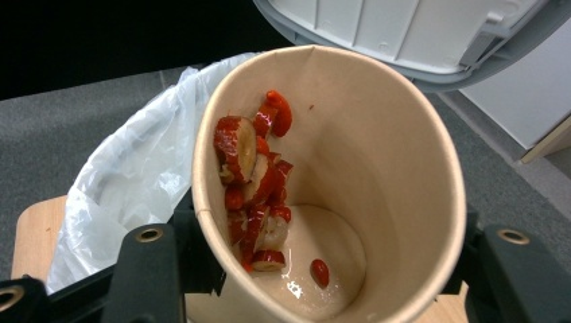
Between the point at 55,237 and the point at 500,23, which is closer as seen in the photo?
the point at 500,23

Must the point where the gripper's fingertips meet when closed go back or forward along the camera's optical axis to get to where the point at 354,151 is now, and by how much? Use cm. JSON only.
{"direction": "forward", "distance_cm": 2.0}

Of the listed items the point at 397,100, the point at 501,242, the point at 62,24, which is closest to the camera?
the point at 501,242

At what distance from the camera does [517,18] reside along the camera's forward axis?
14.1cm

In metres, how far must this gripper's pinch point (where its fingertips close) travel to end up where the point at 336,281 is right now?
0.055

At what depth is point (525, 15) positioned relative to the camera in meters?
0.138

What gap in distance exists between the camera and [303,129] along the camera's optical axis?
0.460ft

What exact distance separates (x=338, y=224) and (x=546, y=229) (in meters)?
1.394

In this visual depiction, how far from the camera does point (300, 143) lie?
0.484 ft

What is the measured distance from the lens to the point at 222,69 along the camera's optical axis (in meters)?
0.235

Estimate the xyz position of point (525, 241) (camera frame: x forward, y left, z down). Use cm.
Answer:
(6.3, -5.2, 1.7)

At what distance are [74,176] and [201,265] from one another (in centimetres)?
133.2

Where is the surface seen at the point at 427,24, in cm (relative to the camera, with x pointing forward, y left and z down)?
(17.5, -8.6, -8.2)

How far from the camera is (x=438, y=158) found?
82 millimetres

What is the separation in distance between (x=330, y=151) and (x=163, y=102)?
0.127 metres

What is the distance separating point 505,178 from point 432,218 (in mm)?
1510

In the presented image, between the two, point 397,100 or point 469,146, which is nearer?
point 397,100

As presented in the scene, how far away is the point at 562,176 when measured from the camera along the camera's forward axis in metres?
1.293

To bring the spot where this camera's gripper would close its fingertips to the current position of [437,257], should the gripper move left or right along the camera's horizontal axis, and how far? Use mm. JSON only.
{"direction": "right", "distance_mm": 28}

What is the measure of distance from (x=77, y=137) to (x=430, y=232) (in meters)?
1.509

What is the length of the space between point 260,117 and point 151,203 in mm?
142

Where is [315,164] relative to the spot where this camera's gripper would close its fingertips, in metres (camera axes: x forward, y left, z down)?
(0.046, -0.008, -0.005)

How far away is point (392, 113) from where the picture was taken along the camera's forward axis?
98mm

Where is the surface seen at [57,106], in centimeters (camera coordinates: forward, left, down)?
(135.5, 106.2, -25.4)

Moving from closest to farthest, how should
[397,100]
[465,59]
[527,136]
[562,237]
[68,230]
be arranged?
[397,100] < [68,230] < [465,59] < [562,237] < [527,136]

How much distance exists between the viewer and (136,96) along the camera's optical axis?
1434mm

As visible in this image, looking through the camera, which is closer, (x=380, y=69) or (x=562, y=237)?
(x=380, y=69)
